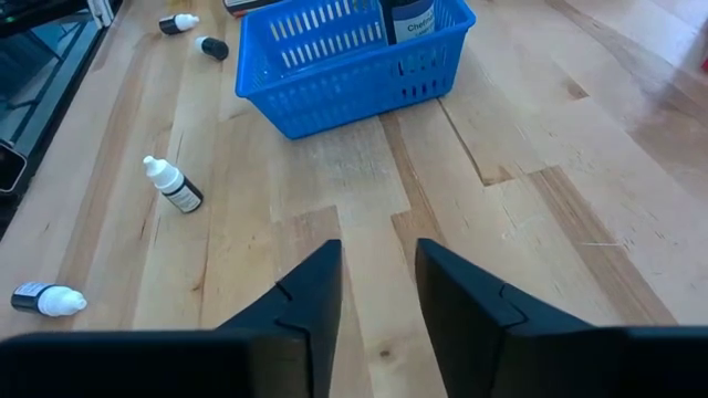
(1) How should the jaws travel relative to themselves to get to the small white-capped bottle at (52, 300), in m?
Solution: 0.194 to the left, 0.078 down, 0.084 forward
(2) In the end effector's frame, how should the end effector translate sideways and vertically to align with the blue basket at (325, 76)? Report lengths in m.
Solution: 0.027 to the left, 0.048 up
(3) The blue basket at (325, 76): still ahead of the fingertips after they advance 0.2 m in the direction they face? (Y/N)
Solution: N
